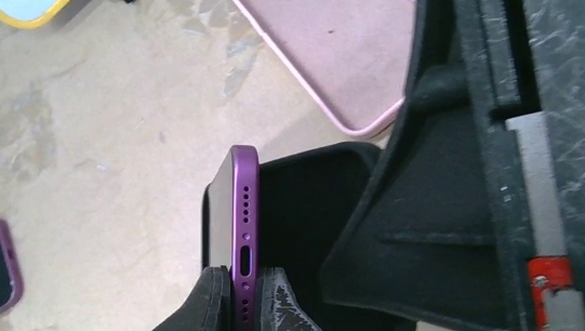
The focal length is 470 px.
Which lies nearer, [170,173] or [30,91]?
[170,173]

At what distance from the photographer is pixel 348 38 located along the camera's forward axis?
0.885ft

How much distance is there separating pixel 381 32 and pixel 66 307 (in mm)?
271

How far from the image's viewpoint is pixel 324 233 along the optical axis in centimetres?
16.8

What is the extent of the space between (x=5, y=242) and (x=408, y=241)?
12.72 inches

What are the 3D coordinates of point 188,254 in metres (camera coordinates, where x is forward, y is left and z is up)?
(0.282, 0.064, -0.055)

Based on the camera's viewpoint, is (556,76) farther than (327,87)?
No

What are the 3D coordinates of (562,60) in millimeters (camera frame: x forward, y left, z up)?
(84, -47, 18)

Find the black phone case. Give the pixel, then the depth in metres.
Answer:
(309, 211), 0.168 metres

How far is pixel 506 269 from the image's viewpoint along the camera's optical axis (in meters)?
0.100

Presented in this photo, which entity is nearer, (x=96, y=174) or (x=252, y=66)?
(x=252, y=66)

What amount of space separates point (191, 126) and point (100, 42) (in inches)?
4.44

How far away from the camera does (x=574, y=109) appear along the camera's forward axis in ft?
0.274

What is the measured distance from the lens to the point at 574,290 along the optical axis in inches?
3.38

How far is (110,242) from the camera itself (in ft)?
1.005

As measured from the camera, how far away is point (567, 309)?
8.7 cm

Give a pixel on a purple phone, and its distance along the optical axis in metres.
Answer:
[244,206], 0.132 metres

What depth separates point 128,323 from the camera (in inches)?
11.32
